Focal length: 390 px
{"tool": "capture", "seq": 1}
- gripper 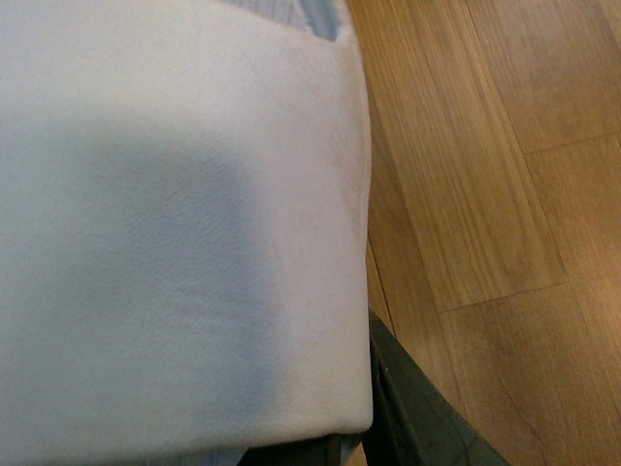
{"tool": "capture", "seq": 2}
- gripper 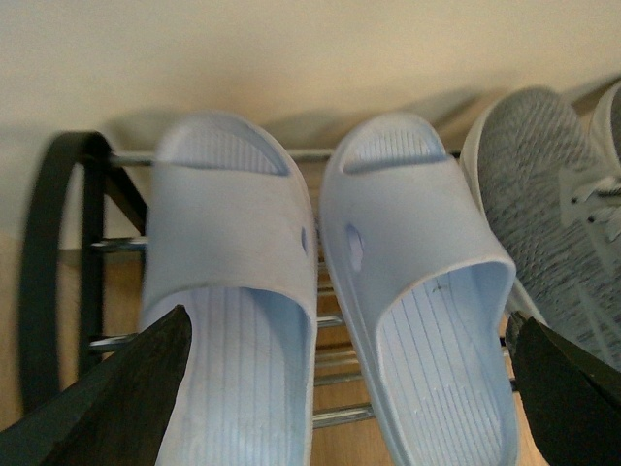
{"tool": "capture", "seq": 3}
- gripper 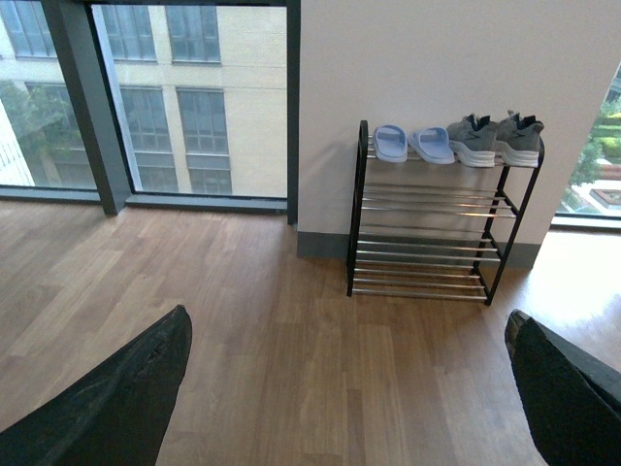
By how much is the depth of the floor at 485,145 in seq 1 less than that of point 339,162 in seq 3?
909 mm
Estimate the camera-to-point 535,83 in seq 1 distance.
328 mm
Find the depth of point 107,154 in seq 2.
233 mm
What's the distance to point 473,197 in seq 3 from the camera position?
1322 mm
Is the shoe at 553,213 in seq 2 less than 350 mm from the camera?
yes
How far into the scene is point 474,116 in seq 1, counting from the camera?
323 mm
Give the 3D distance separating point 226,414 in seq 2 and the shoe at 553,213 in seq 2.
221 mm
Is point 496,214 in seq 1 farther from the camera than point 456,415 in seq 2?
yes
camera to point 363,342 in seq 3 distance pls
1073 mm
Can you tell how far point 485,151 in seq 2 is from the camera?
258 mm
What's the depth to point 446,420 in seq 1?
63 mm
